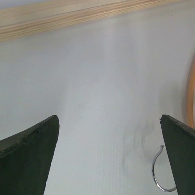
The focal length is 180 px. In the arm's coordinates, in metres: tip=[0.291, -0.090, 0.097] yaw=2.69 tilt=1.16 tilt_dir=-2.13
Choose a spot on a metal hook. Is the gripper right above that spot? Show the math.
Metal hook: at (153, 170)
Where the gripper would land: (94, 128)
Gap right in the picture ~ 0.083 m
Gap up in the picture ~ -0.056 m
Picture right, in the arm's axes = (cos(yaw), sin(yaw)) = (cos(2.69), sin(2.69)) = (-0.900, 0.436)
Picture up, in the arm's axes = (-sin(yaw), cos(yaw)) = (-0.436, -0.900)
Move = gap right * picture right + gap up * picture up = 0.083 * (-0.900, 0.436) + (-0.056) * (-0.436, -0.900) = (-0.050, 0.087) m
New position = tip + move = (0.291, -0.090) + (-0.050, 0.087) = (0.241, -0.003) m
Distance to move = sqrt((-0.050)**2 + 0.087**2) = 0.100 m
Lined up (within 0.02 m)? 0.100 >= 0.02, so no
